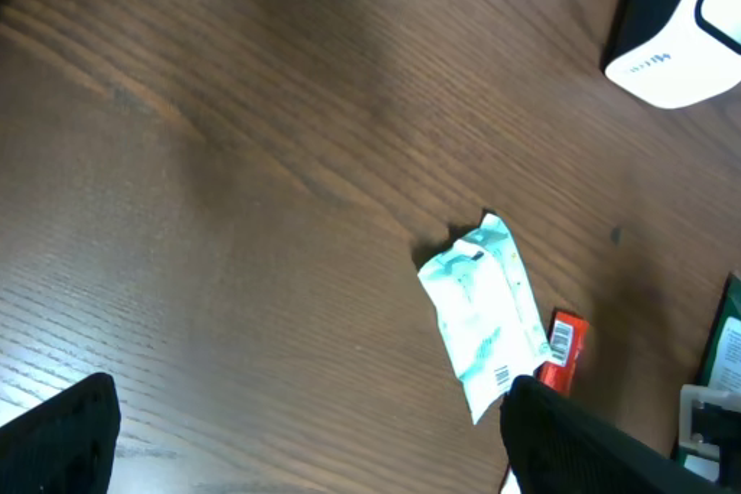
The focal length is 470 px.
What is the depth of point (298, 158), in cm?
30.9
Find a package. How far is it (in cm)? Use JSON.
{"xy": [474, 278], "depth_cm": 31.7}
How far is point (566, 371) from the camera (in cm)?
37.8
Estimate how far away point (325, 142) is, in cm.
31.5
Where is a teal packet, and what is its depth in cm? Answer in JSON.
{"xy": [731, 366], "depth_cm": 42.6}
